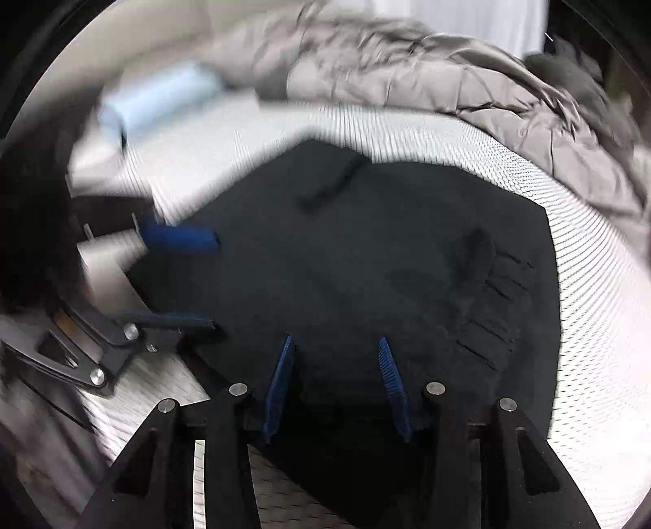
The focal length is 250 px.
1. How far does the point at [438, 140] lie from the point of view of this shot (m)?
0.318
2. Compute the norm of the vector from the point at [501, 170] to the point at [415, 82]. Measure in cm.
25.7
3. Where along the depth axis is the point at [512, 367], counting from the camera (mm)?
102
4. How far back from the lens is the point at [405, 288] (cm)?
13.4
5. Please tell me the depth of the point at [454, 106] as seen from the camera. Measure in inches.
14.6
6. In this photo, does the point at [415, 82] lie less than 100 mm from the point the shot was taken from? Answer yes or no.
no
